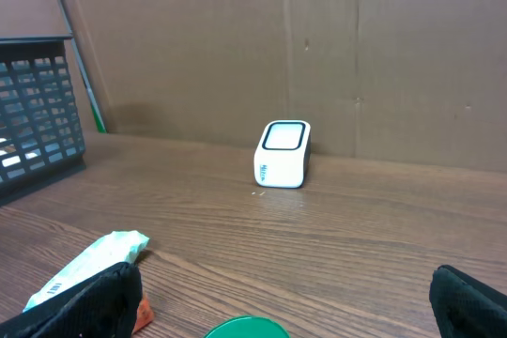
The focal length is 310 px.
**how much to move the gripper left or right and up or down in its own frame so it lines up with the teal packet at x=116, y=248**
left 21.0 centimeters, down 17.3 centimeters

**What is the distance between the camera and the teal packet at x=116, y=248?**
approx. 37.2 centimeters

